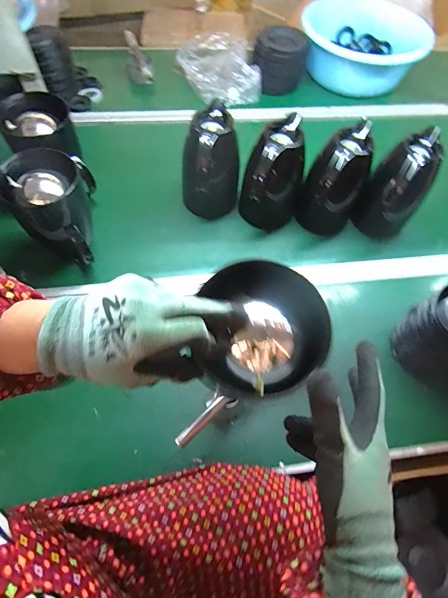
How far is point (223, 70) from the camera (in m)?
0.947
